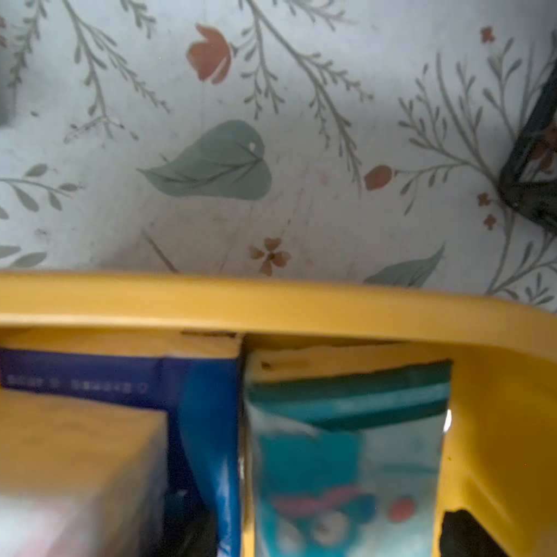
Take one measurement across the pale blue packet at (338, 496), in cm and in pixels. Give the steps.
Physical span ≈ 4.7 cm
Opposite edges: (253, 501), (436, 491)
Span in the image = √((436 − 253)² + (501 − 491)²) = 183 px
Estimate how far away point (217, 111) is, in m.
0.102
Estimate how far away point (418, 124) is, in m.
0.108
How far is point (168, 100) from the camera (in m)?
0.100
